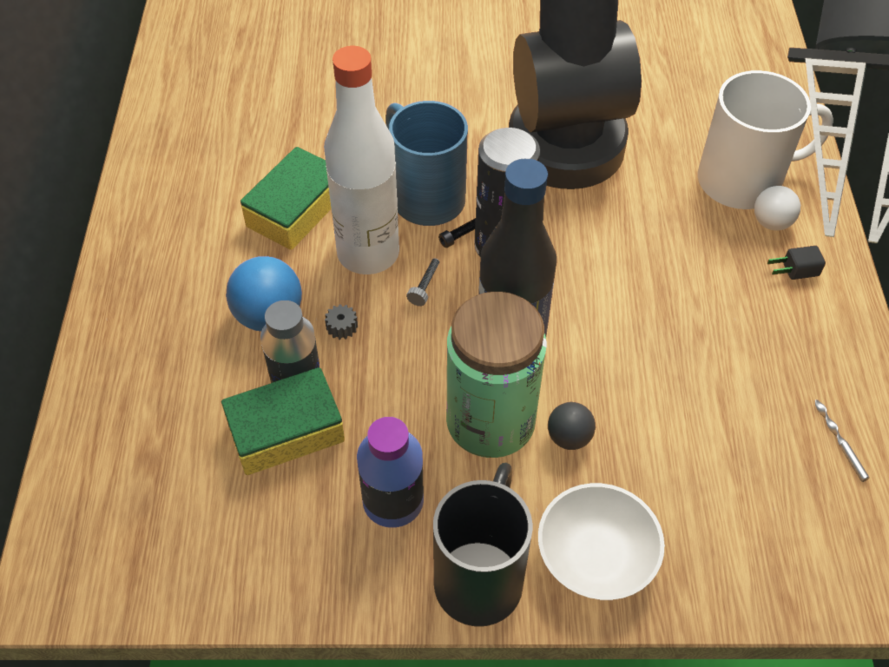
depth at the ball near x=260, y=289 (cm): 90.5
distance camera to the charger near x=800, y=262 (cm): 97.6
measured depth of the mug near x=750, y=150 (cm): 98.3
